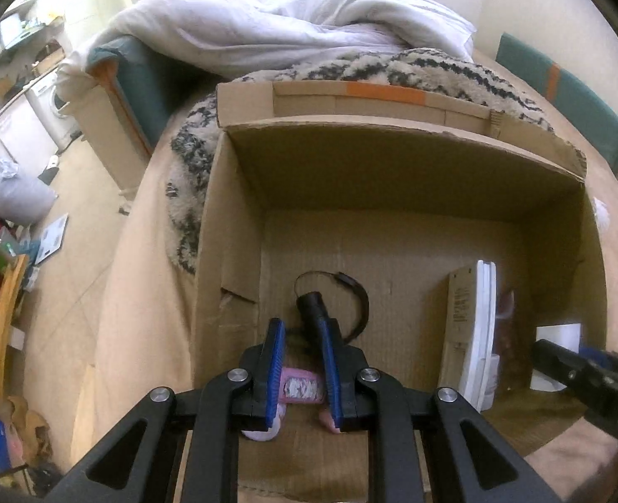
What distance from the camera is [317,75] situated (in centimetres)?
28.1

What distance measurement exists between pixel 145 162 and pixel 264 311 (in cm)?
42.8

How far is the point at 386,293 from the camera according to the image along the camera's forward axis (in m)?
0.198

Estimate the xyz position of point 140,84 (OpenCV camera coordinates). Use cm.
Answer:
(-27.7, -28.2, 29.3)

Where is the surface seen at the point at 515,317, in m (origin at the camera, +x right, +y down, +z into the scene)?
(0.200, 0.062, 0.183)

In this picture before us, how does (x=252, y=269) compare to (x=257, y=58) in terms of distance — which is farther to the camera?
(x=257, y=58)

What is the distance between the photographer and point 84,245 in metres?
0.840

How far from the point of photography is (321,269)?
0.672 feet

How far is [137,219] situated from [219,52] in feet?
0.995

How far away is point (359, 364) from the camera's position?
0.278 ft

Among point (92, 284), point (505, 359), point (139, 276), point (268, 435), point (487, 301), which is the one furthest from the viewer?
point (92, 284)

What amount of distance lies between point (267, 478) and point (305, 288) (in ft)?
0.519

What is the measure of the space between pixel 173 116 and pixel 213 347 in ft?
1.586

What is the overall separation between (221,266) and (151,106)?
41.3cm

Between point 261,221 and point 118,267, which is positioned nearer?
point 261,221

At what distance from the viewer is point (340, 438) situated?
6.11 inches

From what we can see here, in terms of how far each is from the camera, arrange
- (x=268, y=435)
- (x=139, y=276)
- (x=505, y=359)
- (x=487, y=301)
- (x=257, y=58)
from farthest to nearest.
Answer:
(x=257, y=58)
(x=139, y=276)
(x=505, y=359)
(x=487, y=301)
(x=268, y=435)

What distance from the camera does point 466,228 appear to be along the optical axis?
21.0 centimetres

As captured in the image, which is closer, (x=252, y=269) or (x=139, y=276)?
(x=252, y=269)

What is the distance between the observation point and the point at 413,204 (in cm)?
19.9

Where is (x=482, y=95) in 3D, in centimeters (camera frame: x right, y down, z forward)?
(26.4, -23.7, 27.1)

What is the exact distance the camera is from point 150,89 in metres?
0.322

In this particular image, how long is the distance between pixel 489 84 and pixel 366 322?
42.1 centimetres
